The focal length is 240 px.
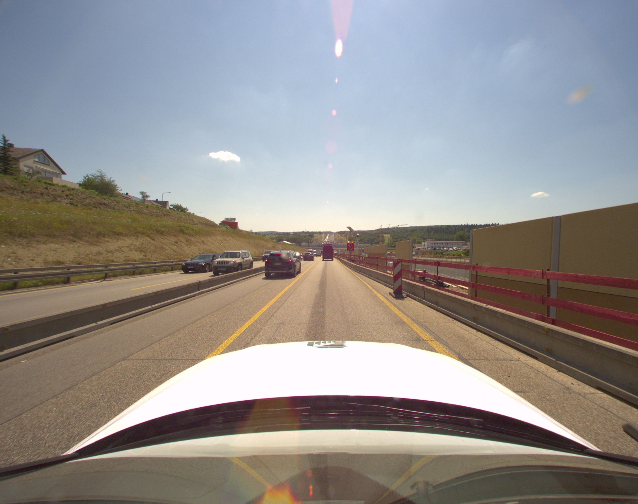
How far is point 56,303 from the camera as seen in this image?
24.3 feet

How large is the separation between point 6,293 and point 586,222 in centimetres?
2052

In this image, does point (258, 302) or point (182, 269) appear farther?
point (182, 269)

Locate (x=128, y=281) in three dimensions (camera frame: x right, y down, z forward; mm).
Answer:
(-10858, 1694, 13263)

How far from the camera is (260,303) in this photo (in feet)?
23.1

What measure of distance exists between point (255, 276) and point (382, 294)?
9.37 metres

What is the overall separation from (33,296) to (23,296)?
0.54m

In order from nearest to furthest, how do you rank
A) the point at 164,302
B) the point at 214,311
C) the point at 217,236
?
the point at 214,311
the point at 164,302
the point at 217,236

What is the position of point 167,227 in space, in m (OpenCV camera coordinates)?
(-22.65, -3.25, 34.60)

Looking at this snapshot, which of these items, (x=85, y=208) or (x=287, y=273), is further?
(x=85, y=208)

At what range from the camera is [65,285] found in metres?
11.4

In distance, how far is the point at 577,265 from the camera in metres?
7.76

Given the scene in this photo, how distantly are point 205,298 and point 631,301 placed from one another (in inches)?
484

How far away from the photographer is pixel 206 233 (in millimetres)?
47239

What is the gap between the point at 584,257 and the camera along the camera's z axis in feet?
24.7

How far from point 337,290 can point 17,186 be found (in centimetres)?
4314

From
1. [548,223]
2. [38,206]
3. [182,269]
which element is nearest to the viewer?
[548,223]

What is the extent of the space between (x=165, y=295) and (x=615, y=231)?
1298 cm

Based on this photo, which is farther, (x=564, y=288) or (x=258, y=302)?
(x=564, y=288)

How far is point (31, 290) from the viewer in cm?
978

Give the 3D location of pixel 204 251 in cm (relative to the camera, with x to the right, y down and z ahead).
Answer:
(-1807, 11, 3642)

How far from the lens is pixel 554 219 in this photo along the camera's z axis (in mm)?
8542

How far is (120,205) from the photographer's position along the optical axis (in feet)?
139
